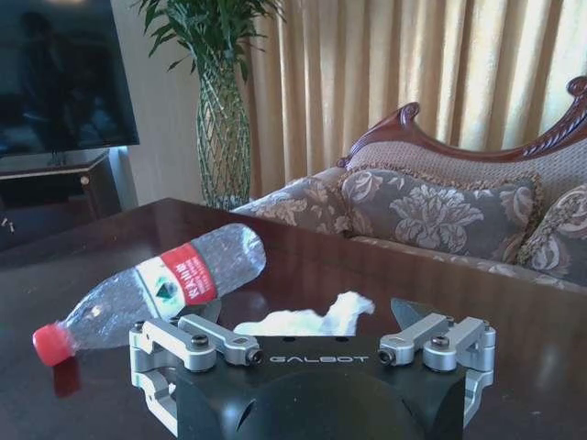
What's the distance to the surface at (437, 225) from the camera position? Depth: 128.2 centimeters.
Please tell me the depth of the bottle @ (156, 294) as seen from the camera. 31.5 centimeters or so.
Estimate how far from the lens the surface at (510, 251) is. Its depth is about 118.6 centimeters.
